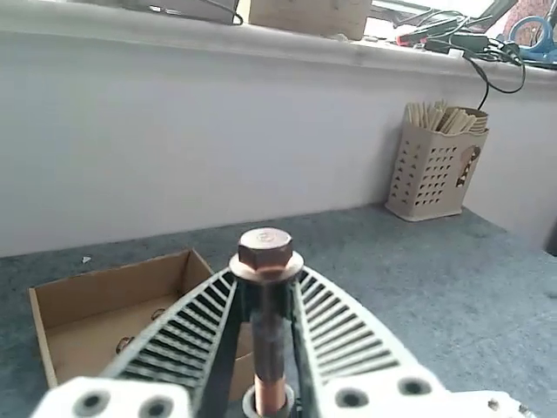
<question>Which of the spot at pixel <422, 84> and the spot at pixel <540, 320> is at the front, depth-wise?</question>
<answer>the spot at pixel <540, 320></answer>
<question>please estimate depth for the spot at pixel <493, 269>
I need it in centimetres.</question>
<answer>56.3 centimeters</answer>
<question>Does the spot at pixel <408, 86> appear closer to the camera than the spot at pixel <125, 70> in this picture?</question>
<answer>no</answer>
<question>Which lies at a shorter distance from the camera: the spot at pixel <308, 325> or the spot at pixel <329, 203>?</question>
<answer>the spot at pixel <308, 325></answer>
